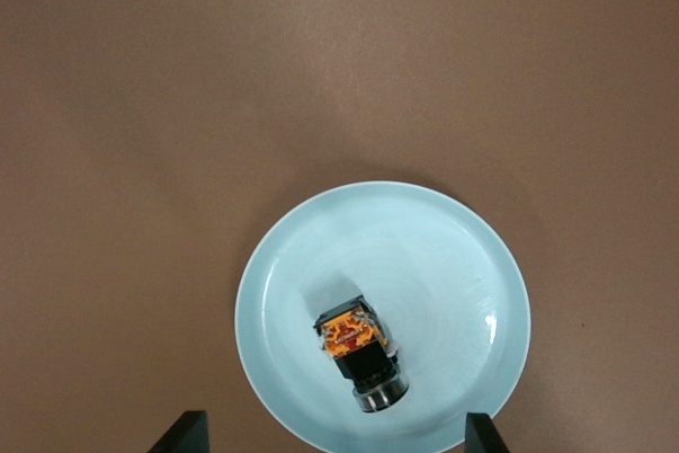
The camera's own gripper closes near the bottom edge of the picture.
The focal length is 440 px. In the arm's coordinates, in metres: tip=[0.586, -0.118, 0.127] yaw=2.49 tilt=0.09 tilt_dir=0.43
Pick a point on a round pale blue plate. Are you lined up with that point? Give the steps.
Round pale blue plate: at (396, 243)
Going straight down, the gripper lands at: (353, 346)
Offset right in the image ≈ 0.028 m
Offset up in the image ≈ 0.058 m
Image right, in the arm's axes = (cos(yaw), sin(yaw)) = (cos(2.49), sin(2.49)) = (-0.795, 0.606)
Image up, in the arm's axes = (-sin(yaw), cos(yaw)) = (-0.606, -0.795)
Move = offset right * image right + offset up * image up = 0.028 * (-0.795, 0.606) + 0.058 * (-0.606, -0.795) = (-0.057, -0.029) m
Goal = tip + move = (0.586, -0.118) + (-0.057, -0.029) = (0.529, -0.147) m
Length of the move = sqrt((-0.057)^2 + (-0.029)^2) = 0.064 m
Lined up (within 0.02 m)? 0.064 >= 0.02, so no
